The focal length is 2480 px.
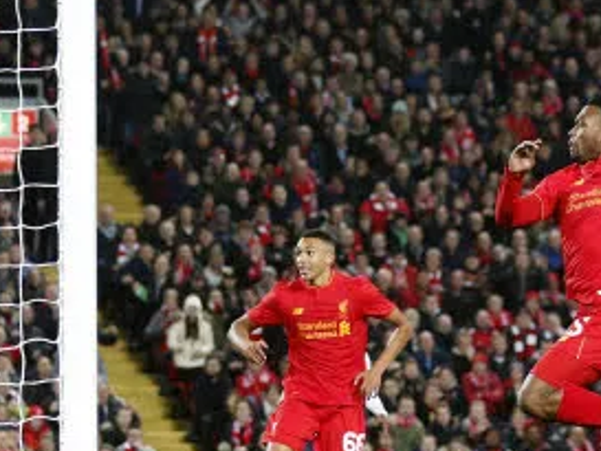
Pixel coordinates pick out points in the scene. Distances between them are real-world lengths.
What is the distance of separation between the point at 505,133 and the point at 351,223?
3.36 metres

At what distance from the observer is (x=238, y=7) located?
107ft

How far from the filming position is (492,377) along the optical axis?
87.9ft

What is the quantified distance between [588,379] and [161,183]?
16301mm

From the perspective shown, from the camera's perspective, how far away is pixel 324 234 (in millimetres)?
16051

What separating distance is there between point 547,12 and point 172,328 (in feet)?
33.4

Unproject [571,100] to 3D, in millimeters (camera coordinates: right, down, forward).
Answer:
(3566, -1653, 32729)

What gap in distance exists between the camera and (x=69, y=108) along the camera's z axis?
10384mm

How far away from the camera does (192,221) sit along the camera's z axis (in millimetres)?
28056

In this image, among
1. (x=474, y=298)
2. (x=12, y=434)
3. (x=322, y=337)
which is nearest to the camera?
(x=322, y=337)

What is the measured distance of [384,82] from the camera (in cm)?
3153

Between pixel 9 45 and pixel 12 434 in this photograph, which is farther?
pixel 9 45

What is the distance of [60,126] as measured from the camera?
10.5 meters

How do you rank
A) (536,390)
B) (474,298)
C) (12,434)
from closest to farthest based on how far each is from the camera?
(536,390)
(12,434)
(474,298)

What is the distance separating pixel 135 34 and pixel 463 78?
14.5 ft

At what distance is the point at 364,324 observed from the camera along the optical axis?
54.3 ft

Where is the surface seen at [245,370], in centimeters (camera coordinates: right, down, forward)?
(-58, 153, 2624)

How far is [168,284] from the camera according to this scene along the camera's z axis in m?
27.0

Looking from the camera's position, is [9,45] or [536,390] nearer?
[536,390]

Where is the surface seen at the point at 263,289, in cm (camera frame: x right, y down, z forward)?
(-40, 69, 2682)

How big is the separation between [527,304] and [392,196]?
228 cm

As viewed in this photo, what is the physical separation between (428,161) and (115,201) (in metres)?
3.93
